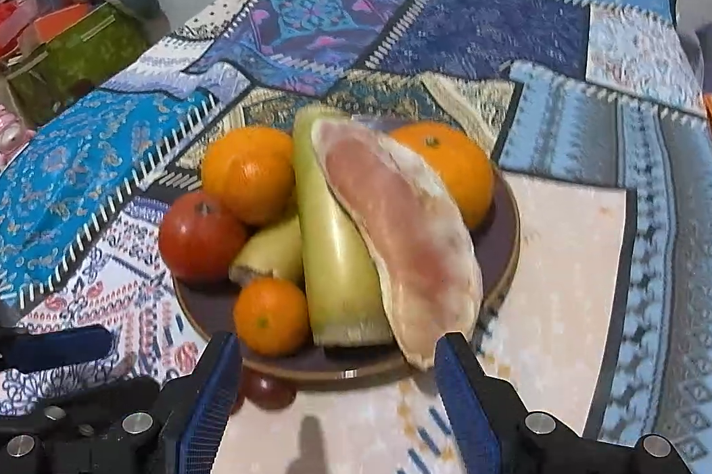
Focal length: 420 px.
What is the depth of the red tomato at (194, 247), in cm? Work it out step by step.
True size: about 4.4 cm
Edge pixels: (178, 278), (219, 201)
Size in the image = sqrt((219 - 178)^2 + (278 - 201)^2) = 87 px
Distance from the camera = focal length * true size / size in the image = 420 * 4.4 / 87 = 21.2 cm
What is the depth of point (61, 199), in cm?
30.7
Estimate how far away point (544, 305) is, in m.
0.183
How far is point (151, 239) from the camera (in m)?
0.267
